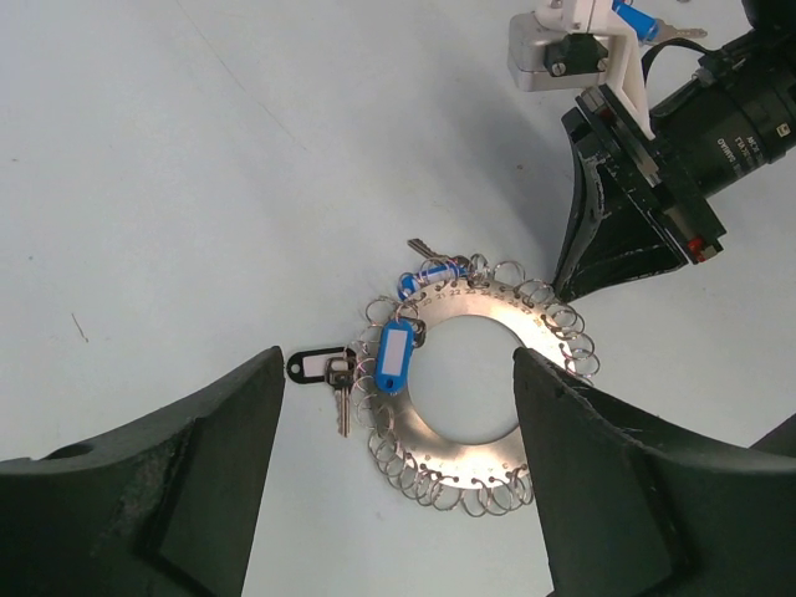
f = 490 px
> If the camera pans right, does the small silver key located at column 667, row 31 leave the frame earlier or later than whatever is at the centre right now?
later
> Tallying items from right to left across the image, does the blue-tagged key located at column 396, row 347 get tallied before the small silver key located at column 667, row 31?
no
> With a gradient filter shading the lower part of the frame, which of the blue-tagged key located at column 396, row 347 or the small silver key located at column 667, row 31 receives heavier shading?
the blue-tagged key
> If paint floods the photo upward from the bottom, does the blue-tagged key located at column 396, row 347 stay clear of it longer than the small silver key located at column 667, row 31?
no
